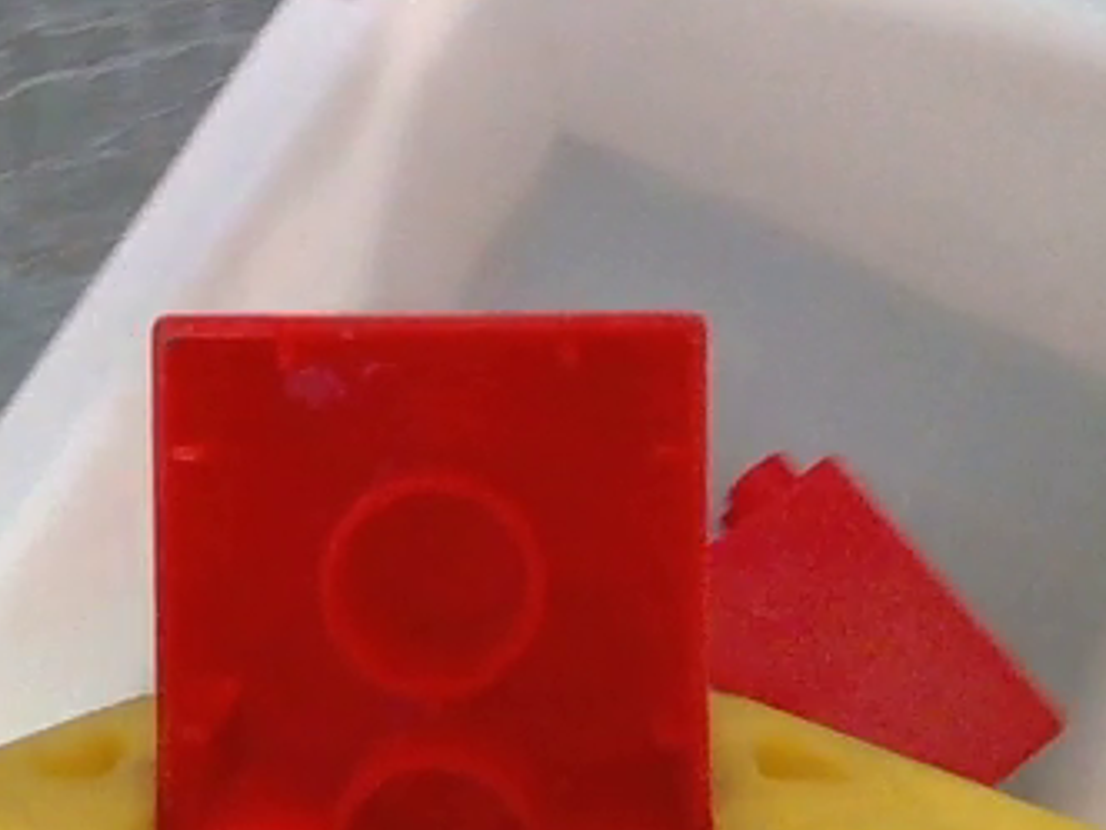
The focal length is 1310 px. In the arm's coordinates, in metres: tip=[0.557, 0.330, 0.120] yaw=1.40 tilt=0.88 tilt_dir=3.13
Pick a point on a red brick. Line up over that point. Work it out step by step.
Red brick: pixel (434, 585)
Going straight down, the gripper lands at: (452, 762)
Offset right in the image ≈ 0.004 m
Offset up in the image ≈ 0.008 m
Image right, in the arm's axes = (cos(yaw), sin(yaw)) = (cos(1.40), sin(1.40)) = (0.170, 0.985)
Image up, in the arm's axes = (-sin(yaw), cos(yaw)) = (-0.985, 0.170)
Move = offset right · image right + offset up · image up = 0.004 · (0.170, 0.985) + 0.008 · (-0.985, 0.170) = (-0.007, 0.005) m
Goal = tip + move = (0.557, 0.330) + (-0.007, 0.005) = (0.550, 0.335) m
Distance to move = √((-0.007)² + 0.005²) = 0.009 m
Already lined up (within 0.02 m)? 0.009 < 0.02, so yes
